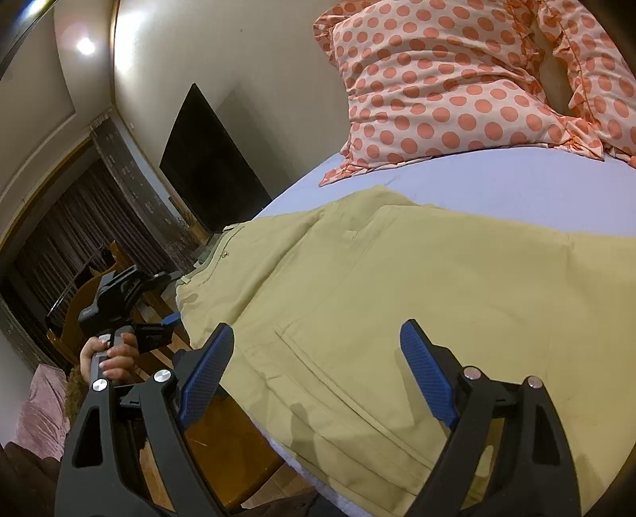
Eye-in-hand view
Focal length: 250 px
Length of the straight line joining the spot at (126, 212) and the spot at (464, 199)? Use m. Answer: 3.672 m
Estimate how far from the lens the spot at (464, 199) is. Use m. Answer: 0.227 m
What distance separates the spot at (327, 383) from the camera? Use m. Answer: 0.150 m
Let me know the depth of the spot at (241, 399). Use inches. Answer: 6.6 in
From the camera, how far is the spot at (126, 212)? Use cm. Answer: 256.0 cm
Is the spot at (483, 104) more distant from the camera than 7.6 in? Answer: yes
